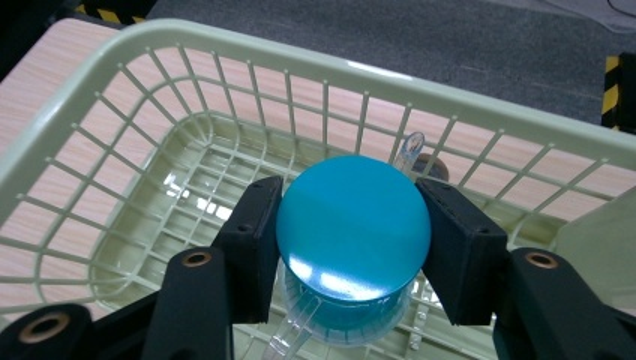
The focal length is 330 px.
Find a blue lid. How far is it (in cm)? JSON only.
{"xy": [354, 222], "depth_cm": 8.1}
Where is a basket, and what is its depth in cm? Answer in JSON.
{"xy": [188, 122], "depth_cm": 31.9}
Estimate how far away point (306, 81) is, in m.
0.389
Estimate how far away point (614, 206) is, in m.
0.198
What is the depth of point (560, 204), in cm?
31.1
